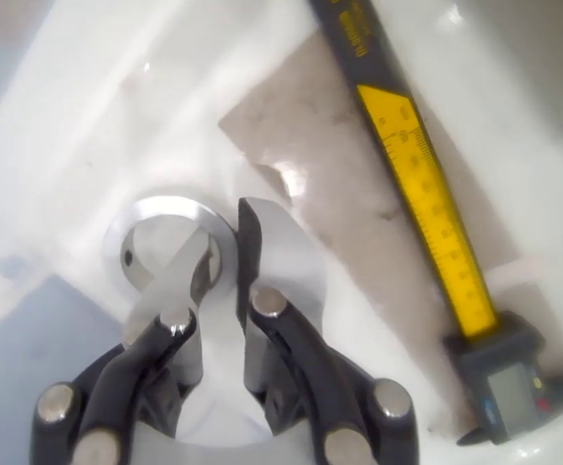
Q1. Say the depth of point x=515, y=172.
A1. roughly 132 millimeters

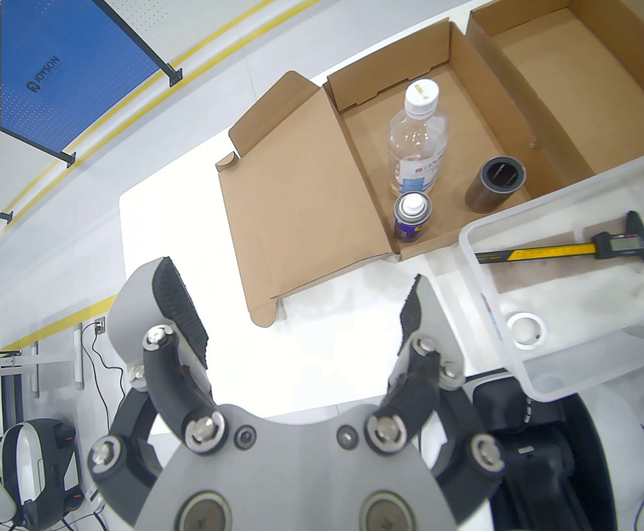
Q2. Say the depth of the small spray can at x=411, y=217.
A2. roughly 285 millimeters

